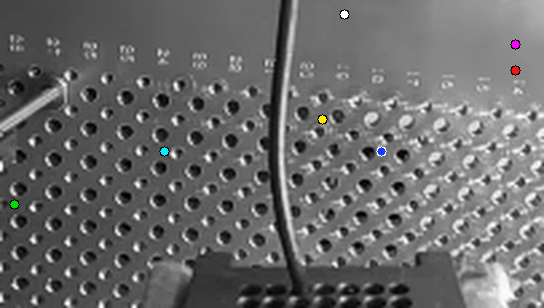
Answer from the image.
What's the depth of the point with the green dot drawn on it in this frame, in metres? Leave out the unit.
0.480
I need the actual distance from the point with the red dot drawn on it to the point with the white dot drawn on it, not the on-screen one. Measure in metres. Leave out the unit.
0.101
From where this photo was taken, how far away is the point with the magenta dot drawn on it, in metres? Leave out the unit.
0.441
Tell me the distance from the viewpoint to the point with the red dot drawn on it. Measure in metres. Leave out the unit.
0.445
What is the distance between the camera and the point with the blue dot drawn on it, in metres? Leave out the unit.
0.461
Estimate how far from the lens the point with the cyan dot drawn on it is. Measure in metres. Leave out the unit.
0.467
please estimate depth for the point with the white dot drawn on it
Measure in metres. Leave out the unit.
0.441
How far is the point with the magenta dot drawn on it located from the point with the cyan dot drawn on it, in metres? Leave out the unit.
0.206
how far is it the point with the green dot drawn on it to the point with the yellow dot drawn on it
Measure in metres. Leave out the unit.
0.187
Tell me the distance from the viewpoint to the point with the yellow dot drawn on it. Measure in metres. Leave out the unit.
0.458
